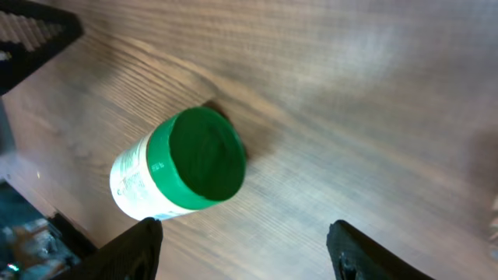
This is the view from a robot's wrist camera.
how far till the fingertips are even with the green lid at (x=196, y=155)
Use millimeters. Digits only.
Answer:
69
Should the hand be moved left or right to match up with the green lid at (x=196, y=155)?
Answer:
left
